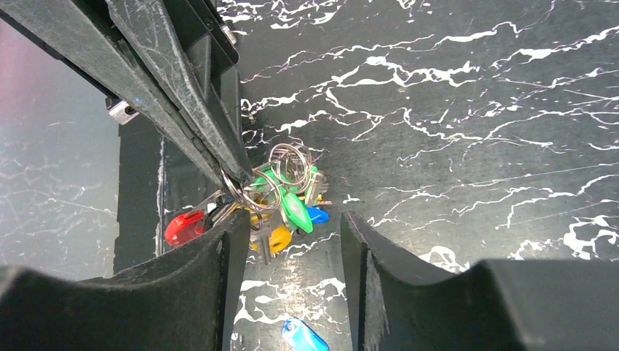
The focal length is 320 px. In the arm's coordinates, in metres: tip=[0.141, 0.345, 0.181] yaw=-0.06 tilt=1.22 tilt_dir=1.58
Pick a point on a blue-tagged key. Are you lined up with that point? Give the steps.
Blue-tagged key: at (299, 336)
Where the gripper would land if it went straight down: (330, 253)
Offset right in the image: about -0.030 m
Offset up in the image: about -0.072 m
Image right, in the arm's axes = (cos(yaw), sin(yaw)) = (cos(-0.06), sin(-0.06)) = (0.998, -0.060)
Image up, in the arm's axes = (-sin(yaw), cos(yaw)) = (0.060, 0.998)
Move = offset right * image right + offset up * image up = -0.030 * (0.998, -0.060) + (-0.072) * (0.060, 0.998) = (-0.034, -0.070) m
Target = tip + move = (0.141, 0.345) + (-0.034, -0.070) = (0.107, 0.275) m
Length of the move = sqrt((-0.034)^2 + (-0.070)^2) = 0.078 m
Lined up (within 0.02 m)? 0.078 >= 0.02, so no
